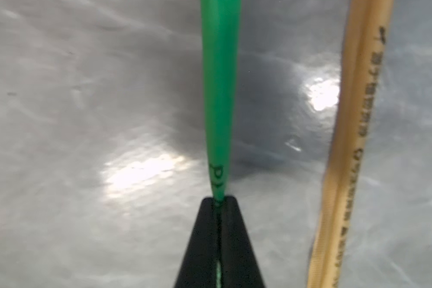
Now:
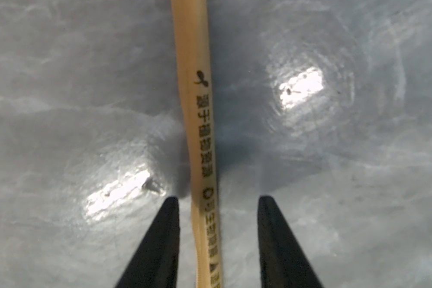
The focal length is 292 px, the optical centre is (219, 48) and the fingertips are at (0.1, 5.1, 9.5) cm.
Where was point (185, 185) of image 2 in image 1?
[323, 145]
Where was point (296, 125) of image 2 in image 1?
out of view
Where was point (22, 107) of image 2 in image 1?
[189, 43]
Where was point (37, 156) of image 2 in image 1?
[191, 94]
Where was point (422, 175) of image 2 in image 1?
out of view
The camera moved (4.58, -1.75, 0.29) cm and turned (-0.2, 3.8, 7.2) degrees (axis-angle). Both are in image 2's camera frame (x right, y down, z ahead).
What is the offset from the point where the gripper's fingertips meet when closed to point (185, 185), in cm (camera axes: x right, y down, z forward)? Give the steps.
In image 1: (323, 145)
Lens distortion: small
With the camera's turn undone = (323, 145) rotated by (0.2, -3.8, -7.2) degrees = (312, 129)
Parallax in x = 312 − 185 = 127 px
Pixels from centre = 312 − 219 = 93 px
Depth = (focal length × move right − pixels from centre × move ahead) / parallax = (292 × 4.58 − 93 × 0.29) / 127 = (1337.36 − 26.97) / 127 = 1310.39 / 127 = 10.3 cm
Right of the camera ≈ -1.2 cm
Down from the camera ≈ 4.5 cm
From the fingertips = (right, down, depth) − fingertips = (-1.2, 4.5, 10.3) − (0.1, 5.1, 9.5) = (-1.3, -0.6, 0.8) cm
If I closed now, would that point be between the fingertips? maybe
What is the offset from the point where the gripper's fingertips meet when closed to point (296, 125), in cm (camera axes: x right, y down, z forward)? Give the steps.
In image 1: out of view, so can't triangulate
Depth by eye ≈ 9.8 cm
Right of the camera ≈ 2.6 cm
Down from the camera ≈ 2.4 cm
From the fingertips = (right, down, depth) − fingertips = (2.6, 2.4, 9.8) − (0.1, 5.1, 9.5) = (2.5, -2.7, 0.3) cm
If I closed now, would that point be between the fingertips? no
